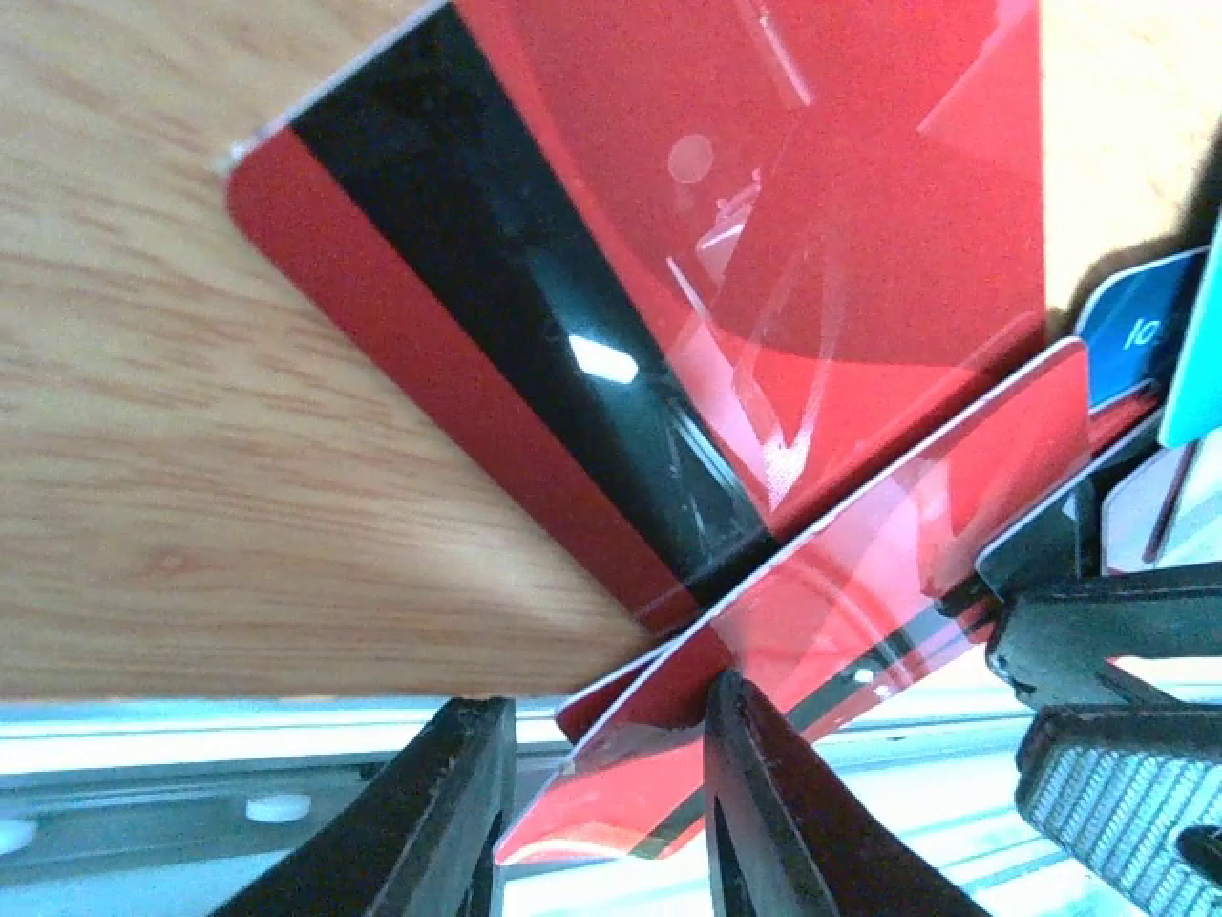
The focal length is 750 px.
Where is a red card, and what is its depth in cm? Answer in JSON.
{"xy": [833, 629], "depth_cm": 9.8}
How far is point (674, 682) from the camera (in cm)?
8.8
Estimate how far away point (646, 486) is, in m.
0.068
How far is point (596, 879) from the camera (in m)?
0.125
